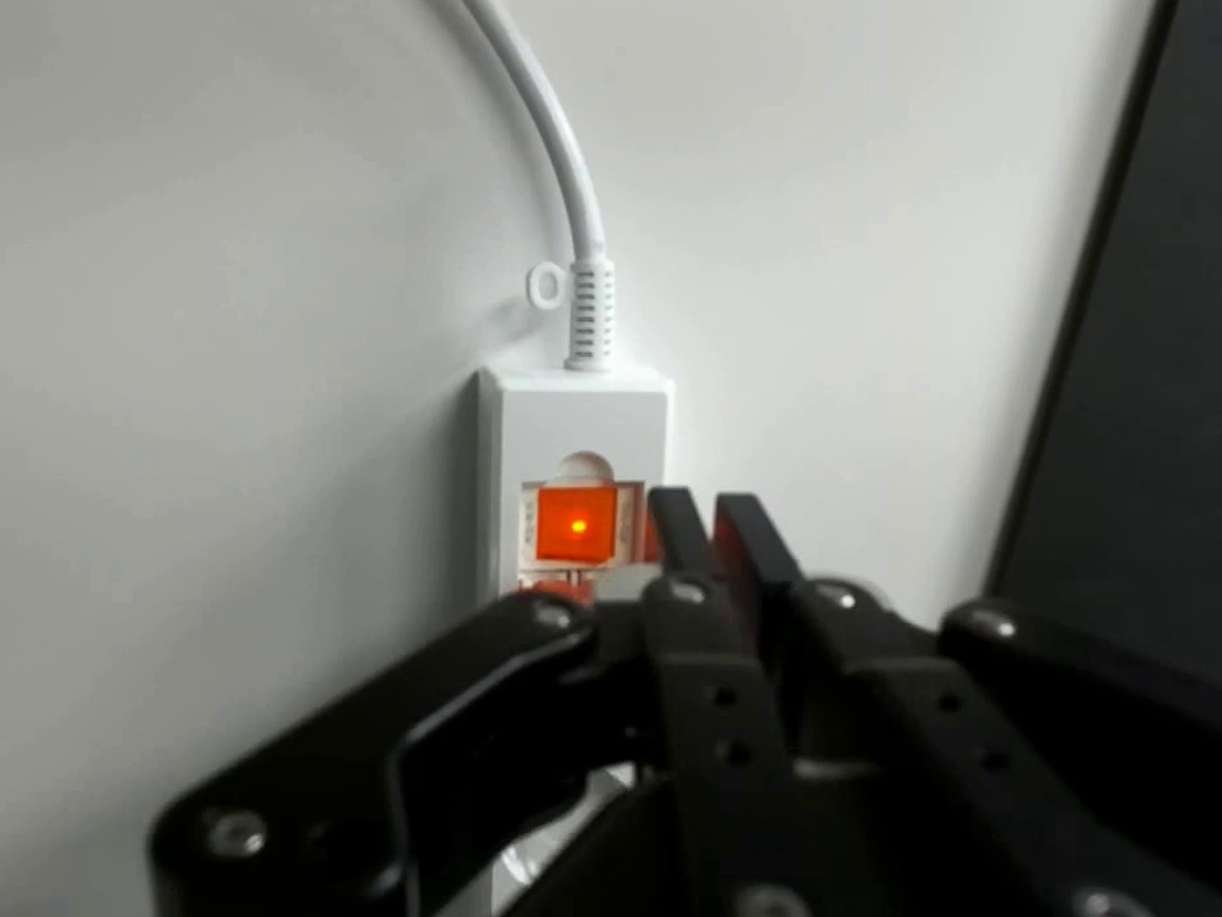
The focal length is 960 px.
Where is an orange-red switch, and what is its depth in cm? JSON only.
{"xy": [574, 508], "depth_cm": 24.6}
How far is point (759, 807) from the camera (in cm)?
8.1
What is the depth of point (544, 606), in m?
0.120
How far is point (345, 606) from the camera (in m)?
0.284
